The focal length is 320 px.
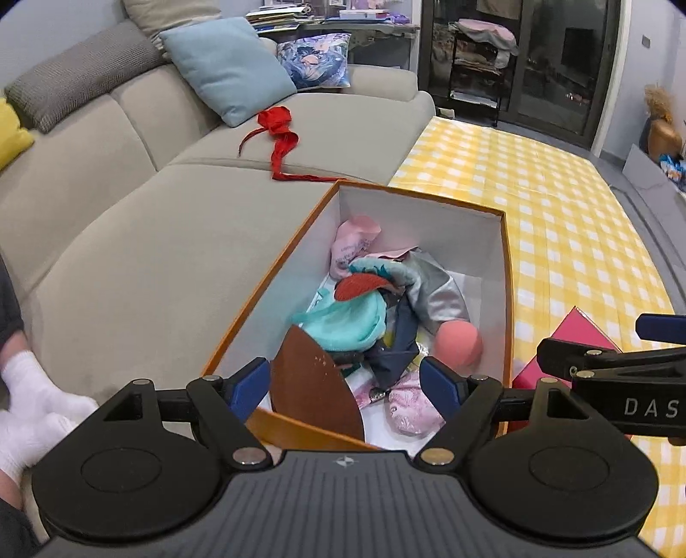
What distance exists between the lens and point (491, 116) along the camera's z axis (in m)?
2.091

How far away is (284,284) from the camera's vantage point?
0.317m

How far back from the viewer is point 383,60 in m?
2.096

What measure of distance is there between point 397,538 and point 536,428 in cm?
4.6

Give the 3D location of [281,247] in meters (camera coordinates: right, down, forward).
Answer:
(-0.093, -0.060, 0.473)

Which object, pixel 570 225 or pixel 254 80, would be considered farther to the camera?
pixel 254 80

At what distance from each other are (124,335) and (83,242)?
13.37 inches

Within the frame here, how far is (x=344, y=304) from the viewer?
323 mm

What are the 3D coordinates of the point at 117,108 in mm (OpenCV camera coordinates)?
(-613, -484, 605)

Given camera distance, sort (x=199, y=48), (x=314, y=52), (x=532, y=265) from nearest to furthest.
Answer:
(x=532, y=265)
(x=199, y=48)
(x=314, y=52)

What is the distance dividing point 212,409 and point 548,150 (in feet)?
3.689

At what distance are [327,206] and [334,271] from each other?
0.087 m

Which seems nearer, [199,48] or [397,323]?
[397,323]

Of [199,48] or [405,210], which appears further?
[199,48]

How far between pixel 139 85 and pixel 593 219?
4.105 ft

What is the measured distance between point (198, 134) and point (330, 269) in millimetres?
756

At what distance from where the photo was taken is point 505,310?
0.868ft

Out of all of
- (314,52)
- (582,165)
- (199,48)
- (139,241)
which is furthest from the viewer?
(314,52)

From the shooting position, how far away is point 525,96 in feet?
6.843

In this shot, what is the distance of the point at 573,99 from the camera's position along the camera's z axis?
1.906 metres

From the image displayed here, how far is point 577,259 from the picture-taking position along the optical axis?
0.466 m

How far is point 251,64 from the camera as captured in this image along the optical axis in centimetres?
86.6

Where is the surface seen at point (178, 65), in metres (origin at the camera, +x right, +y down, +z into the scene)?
(-0.516, -0.689, 0.720)
